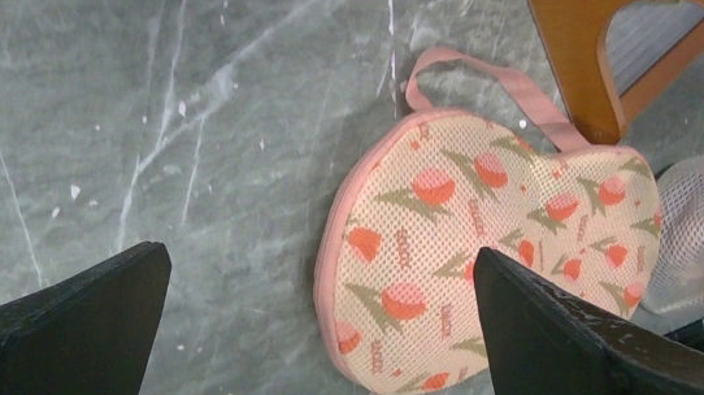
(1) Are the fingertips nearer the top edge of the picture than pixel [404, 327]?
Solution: Yes.
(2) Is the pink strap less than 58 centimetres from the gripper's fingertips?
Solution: Yes.
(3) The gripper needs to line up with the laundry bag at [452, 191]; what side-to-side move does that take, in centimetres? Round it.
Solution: right 7
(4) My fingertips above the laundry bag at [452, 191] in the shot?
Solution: No.
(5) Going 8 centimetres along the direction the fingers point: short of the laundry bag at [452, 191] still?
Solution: Yes.
